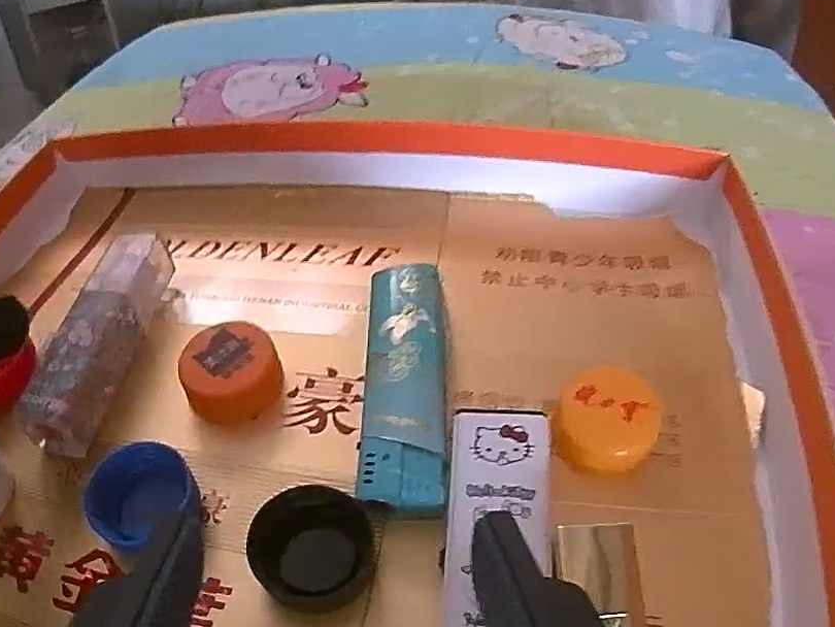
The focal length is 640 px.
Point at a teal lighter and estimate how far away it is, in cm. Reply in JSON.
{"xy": [402, 428], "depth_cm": 15.9}
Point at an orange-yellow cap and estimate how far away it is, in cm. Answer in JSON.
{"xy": [608, 424], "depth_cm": 15.4}
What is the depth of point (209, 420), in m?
0.182
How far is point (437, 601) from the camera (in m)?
0.142
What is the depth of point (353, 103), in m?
0.325
